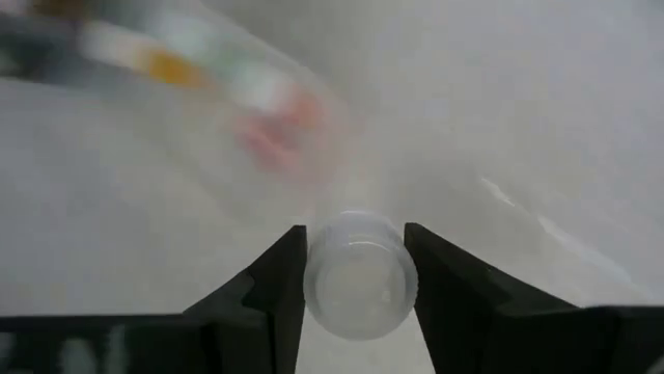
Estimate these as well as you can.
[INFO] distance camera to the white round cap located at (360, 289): 88 millimetres
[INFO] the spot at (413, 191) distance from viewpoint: 207 millimetres
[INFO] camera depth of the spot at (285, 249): 87 millimetres
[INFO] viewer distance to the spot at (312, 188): 227 millimetres
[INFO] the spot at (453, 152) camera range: 200 millimetres
